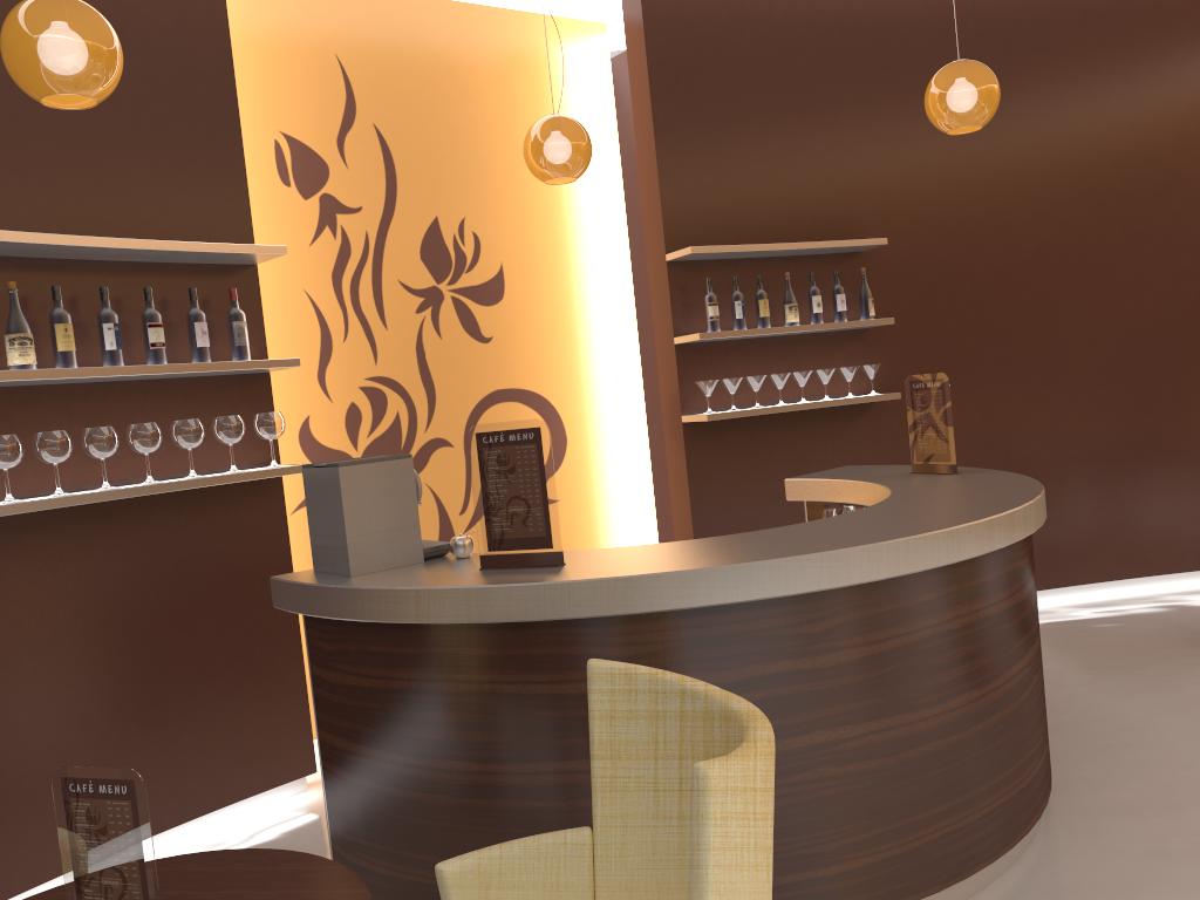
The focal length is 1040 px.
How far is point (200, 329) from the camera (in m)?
3.928
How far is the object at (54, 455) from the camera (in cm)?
353.4
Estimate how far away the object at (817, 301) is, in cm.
580.5
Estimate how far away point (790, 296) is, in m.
5.709
